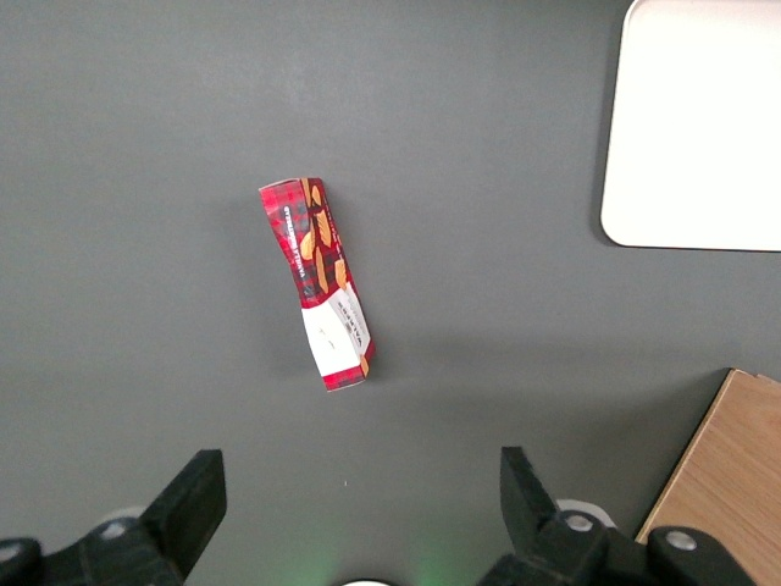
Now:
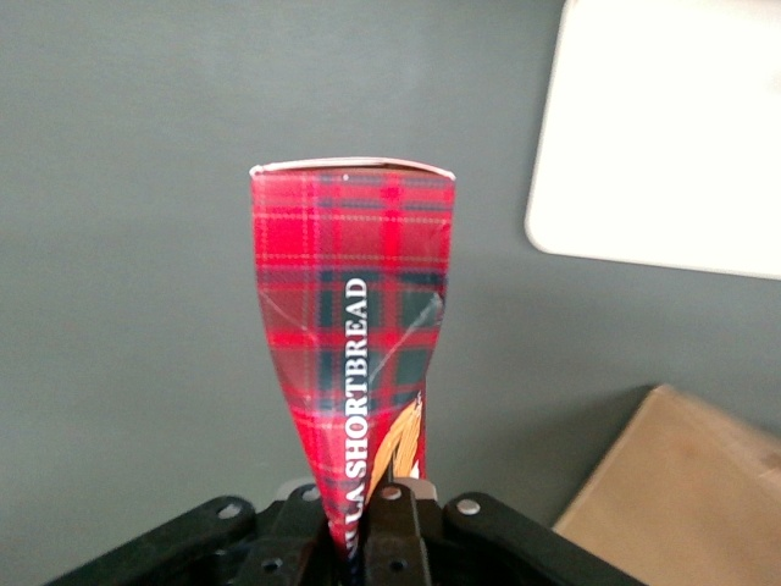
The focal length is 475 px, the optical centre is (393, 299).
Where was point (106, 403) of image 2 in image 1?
[191, 433]
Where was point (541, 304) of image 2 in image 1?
[617, 296]
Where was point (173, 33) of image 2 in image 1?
[259, 68]
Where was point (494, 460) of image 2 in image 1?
[581, 457]
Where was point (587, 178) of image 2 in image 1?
[653, 173]
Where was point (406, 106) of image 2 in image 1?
[480, 119]
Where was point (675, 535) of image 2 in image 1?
out of view
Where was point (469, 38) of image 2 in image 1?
[535, 53]
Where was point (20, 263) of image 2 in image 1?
[107, 297]
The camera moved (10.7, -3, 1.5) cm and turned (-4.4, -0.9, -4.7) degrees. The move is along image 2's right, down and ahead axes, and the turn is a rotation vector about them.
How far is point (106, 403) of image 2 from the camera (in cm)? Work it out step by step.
Match in image 1: (191, 433)
Lens distortion: small
With the camera's turn undone = (191, 433) rotated by (4.4, 0.9, 4.7) degrees = (195, 378)
Parallax in x = 195 - 106 = 89 px
Pixels from centre = 195 - 393 = -198 px
Depth = (focal length · move right - pixels from centre · move ahead) / parallax = (475 · 10.7 - (-198) · 1.5) / 89 = (5082.5 - (-297)) / 89 = 5379.5 / 89 = 60.4 cm
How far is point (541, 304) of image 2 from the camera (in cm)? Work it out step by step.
Match in image 1: (617, 296)
Lens distortion: small
With the camera's turn undone = (617, 296) rotated by (4.4, 0.9, 4.7) degrees = (628, 278)
Parallax in x = 628 - 541 = 87 px
Pixels from centre = 628 - 393 = 235 px
Depth = (focal length · move right - pixels from centre · move ahead) / parallax = (475 · 10.7 - 235 · 1.5) / 87 = (5082.5 - 352.5) / 87 = 4730 / 87 = 54.4 cm
